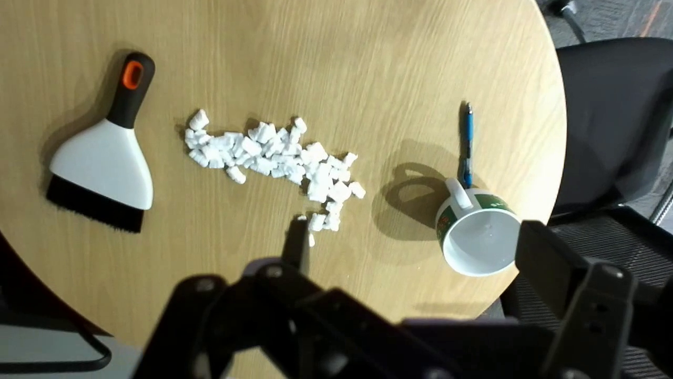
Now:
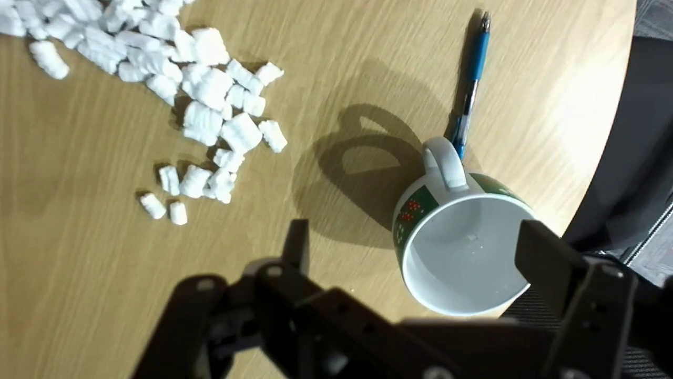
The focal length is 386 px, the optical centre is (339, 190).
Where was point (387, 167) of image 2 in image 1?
[426, 194]
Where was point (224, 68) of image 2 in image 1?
[325, 161]
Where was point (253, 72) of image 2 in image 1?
[341, 160]
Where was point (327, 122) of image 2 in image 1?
[386, 176]
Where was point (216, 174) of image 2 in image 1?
[328, 216]
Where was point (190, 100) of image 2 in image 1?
[310, 181]
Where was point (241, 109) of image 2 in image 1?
[337, 179]
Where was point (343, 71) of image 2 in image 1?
[390, 148]
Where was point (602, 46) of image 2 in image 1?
[547, 102]
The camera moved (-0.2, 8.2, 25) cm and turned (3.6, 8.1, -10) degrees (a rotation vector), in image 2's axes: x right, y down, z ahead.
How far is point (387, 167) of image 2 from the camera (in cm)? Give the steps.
In image 1: (426, 194)
Lens distortion: small
Corrected for the turn = (426, 194) rotated by (-3.6, -8.1, 10) degrees = (366, 228)
Shift in y = 228 − 167 = 61 px
Pixels from centre = 228 − 190 = 38 px
Depth = (focal length × move down − pixels from centre × move ahead) / shift = (386 × 8.2 − 38 × 25) / 61 = (3165.2 − 950) / 61 = 2215.2 / 61 = 36.3 cm
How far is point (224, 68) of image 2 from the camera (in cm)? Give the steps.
In image 1: (325, 161)
Lens distortion: small
Corrected for the turn = (325, 161) rotated by (-3.6, -8.1, 10) degrees = (273, 178)
Shift in y = 178 − 68 = 110 px
Pixels from centre = 178 − 190 = -12 px
Depth = (focal length × move down − pixels from centre × move ahead) / shift = (386 × 8.2 − (-12) × 25) / 110 = (3165.2 − (-300)) / 110 = 3465.2 / 110 = 31.5 cm
